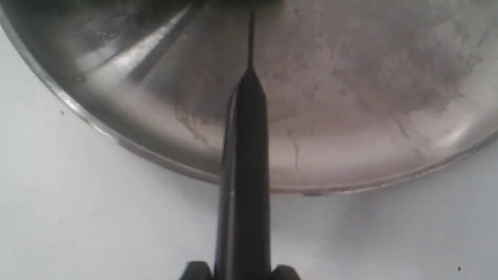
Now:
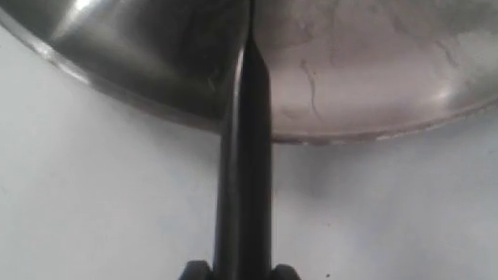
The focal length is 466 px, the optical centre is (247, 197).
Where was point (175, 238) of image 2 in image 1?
hidden
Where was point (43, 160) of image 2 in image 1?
[95, 205]
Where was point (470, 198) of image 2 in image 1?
[438, 243]
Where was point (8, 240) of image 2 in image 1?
[64, 268]
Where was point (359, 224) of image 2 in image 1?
[346, 262]
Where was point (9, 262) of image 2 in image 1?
out of view
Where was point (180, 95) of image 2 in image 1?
[206, 157]
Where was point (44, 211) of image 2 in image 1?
[94, 245]
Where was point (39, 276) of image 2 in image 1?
out of view
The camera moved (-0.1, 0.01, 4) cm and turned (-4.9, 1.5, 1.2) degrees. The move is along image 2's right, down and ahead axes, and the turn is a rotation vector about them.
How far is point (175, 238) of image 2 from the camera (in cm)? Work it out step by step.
In image 1: hidden, so can't triangulate
Depth ≈ 16.1 cm
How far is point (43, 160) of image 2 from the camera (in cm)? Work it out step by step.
In image 1: (95, 205)
Lens distortion: small
Without the rotation = (95, 205) rotated by (4.9, -1.5, -1.2) degrees = (81, 168)
Shift in x = 81 - 43 = 38 px
Pixels from centre = 81 - 247 = -166 px
Depth = (focal length × move right - pixels from centre × move ahead) / shift = (466 × (-0.1) - (-166) × 4) / 38 = (-46.6 - (-664)) / 38 = 617.4 / 38 = 16.2 cm
